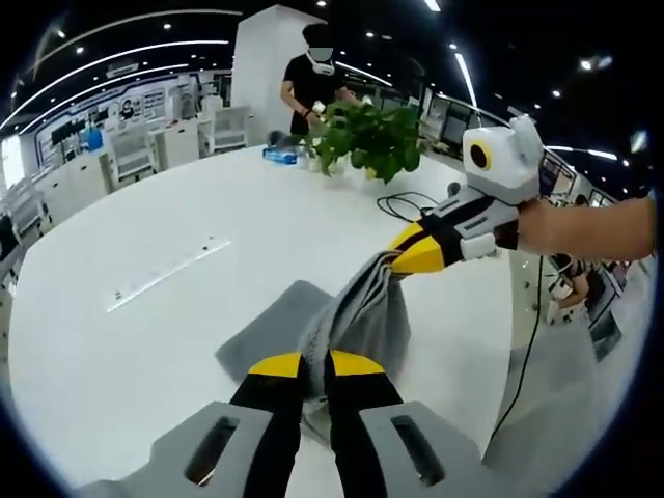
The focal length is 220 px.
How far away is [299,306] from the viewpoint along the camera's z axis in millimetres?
322

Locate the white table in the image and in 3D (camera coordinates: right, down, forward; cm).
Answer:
(156,228), at (-40.3, -5.9, 40.6)

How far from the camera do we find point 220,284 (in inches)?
12.84

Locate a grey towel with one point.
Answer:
[353, 316]

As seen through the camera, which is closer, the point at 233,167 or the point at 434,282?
the point at 434,282

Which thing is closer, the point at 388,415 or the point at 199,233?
the point at 388,415

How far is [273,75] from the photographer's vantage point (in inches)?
84.01

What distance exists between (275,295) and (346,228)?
24.4cm

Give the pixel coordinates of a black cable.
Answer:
(411, 200)

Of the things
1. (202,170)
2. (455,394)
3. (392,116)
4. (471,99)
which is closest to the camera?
(455,394)

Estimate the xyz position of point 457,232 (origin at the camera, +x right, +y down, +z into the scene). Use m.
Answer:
(0.125, -0.020, 0.184)

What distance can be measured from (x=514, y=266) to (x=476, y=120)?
251.88 inches

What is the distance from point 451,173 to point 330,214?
1205 mm

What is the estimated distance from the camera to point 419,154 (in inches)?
22.56

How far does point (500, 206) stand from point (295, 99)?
147.4 cm

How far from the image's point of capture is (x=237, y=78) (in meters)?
2.384

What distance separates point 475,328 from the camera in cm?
32.1

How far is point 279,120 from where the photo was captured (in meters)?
2.431

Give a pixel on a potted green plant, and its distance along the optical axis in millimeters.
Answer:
[368,130], 543 millimeters

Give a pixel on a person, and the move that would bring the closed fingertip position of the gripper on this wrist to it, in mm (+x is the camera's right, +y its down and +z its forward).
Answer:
(311,73), offset (-97, -1318, 1035)

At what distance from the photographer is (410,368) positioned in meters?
0.260

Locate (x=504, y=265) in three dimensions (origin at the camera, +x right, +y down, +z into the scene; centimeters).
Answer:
(53.6, 3.4, 49.8)
